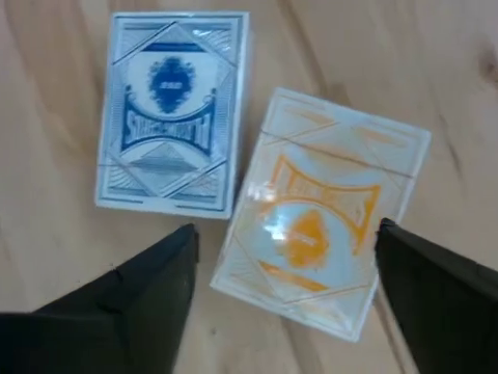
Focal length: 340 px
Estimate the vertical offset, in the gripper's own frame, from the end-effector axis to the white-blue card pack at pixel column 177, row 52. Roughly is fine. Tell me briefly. Target offset 0.06 metres up.
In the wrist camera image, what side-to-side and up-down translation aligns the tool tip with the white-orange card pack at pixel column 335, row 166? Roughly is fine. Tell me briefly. Adjust 0.02 metres to the right and 0.01 metres up.
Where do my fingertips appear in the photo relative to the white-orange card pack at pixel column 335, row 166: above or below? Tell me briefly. The fingertips appear below the white-orange card pack at pixel column 335, row 166 in the photo.
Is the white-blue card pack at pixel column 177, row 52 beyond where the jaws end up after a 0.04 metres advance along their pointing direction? yes
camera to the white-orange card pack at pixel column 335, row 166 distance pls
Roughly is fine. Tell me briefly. 0.14 metres or so.
